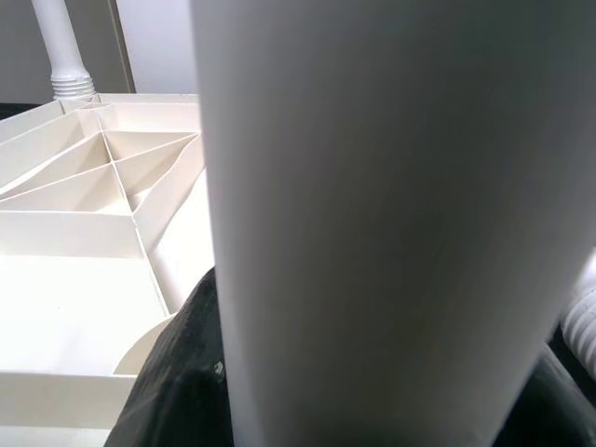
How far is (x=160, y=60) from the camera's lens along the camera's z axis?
0.553 m

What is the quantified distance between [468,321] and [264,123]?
39 millimetres

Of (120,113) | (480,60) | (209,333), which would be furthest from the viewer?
(120,113)

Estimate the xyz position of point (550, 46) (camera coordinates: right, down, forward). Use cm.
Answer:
(2.6, -1.8, 3.9)

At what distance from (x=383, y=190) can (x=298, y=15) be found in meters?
0.021

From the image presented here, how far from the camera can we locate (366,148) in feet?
0.142

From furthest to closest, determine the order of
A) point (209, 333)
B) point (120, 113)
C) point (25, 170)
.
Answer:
point (120, 113), point (25, 170), point (209, 333)

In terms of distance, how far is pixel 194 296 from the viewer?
71mm

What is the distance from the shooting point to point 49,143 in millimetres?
406

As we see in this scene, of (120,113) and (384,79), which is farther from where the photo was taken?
(120,113)

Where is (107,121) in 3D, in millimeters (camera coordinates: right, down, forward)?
(-238, -121, 468)

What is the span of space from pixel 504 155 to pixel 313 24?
0.026 metres

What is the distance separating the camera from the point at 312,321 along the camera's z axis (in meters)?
0.054

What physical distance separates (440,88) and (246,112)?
0.074 ft

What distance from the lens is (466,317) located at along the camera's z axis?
5.2cm

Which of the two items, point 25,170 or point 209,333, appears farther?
point 25,170

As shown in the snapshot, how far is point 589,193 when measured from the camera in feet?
0.150

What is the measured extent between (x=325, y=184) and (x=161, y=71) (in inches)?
23.47

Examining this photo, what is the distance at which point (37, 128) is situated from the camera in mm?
417

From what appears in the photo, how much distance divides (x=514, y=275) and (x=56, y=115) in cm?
54.3

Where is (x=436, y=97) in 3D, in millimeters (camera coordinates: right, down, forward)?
(15, -13, 41)

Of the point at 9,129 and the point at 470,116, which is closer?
the point at 470,116

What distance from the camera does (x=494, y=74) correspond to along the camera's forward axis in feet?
0.130
